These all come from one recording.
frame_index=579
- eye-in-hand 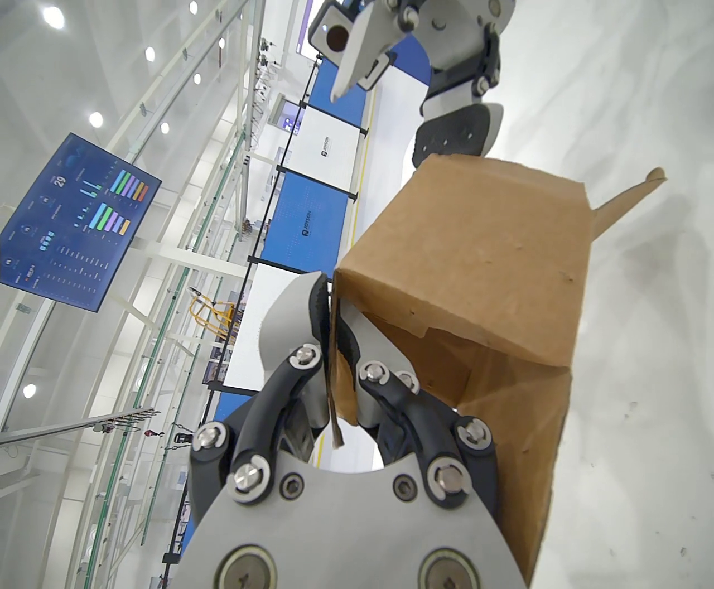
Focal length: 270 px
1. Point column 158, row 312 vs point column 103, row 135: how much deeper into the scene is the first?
1.55m
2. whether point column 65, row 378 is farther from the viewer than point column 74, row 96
yes
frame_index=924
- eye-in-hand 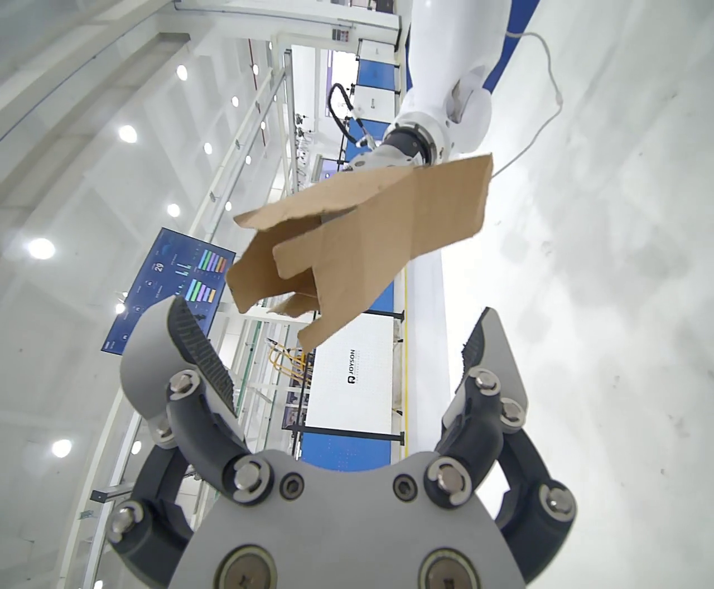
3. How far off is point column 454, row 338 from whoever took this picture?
0.59m
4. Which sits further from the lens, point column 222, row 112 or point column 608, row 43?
point column 222, row 112
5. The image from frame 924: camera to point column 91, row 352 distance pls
4.11m
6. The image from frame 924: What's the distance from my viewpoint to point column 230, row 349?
6.09m
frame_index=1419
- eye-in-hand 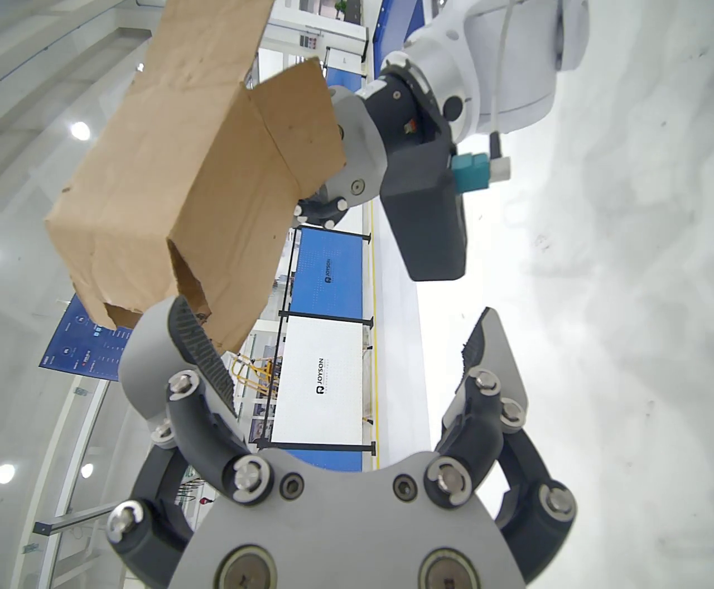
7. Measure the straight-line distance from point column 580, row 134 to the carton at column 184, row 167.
0.37m
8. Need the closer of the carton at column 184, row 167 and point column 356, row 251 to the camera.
the carton at column 184, row 167
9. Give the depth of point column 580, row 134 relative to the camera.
0.26m
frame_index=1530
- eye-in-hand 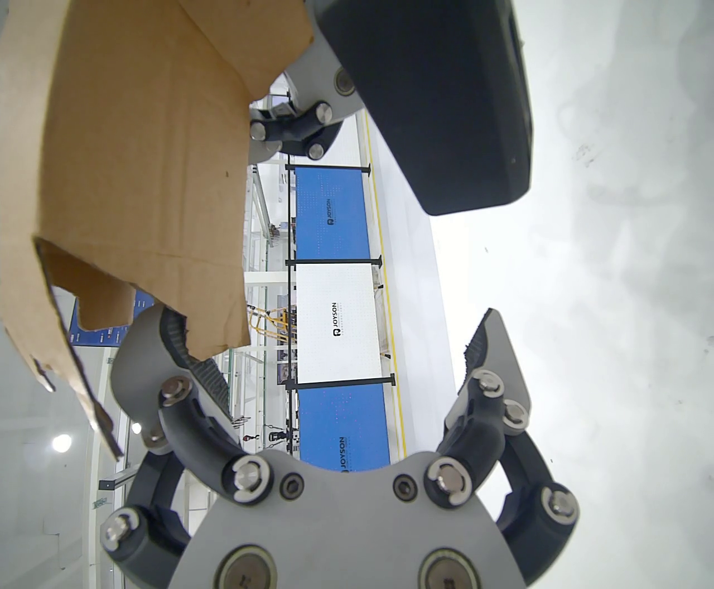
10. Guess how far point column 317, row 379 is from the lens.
2.86m
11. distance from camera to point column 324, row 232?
3.29m
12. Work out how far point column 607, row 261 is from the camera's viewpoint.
0.23m
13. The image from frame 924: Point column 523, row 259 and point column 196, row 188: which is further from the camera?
point column 196, row 188
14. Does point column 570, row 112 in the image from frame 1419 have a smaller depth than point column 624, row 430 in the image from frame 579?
no
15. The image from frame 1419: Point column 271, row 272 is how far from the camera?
0.17m
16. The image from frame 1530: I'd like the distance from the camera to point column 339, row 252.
3.24m
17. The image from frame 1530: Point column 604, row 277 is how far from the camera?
0.23m
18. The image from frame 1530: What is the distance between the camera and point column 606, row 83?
0.21m
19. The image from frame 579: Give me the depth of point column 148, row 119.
4.03m
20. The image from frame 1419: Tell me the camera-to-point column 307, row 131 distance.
0.15m
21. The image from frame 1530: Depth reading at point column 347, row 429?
2.73m
